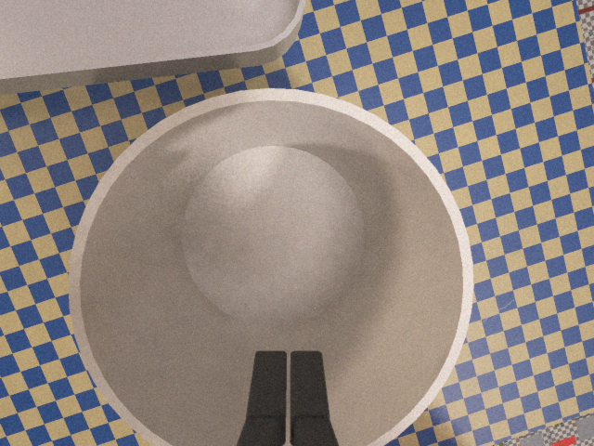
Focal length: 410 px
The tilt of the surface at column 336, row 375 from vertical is 4 degrees.
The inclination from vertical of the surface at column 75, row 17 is 90 degrees.
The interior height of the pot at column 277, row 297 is 4.2 inches.
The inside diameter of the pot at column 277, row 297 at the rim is 4.8 inches.
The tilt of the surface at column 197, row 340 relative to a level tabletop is 84 degrees.
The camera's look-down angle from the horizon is 81 degrees.
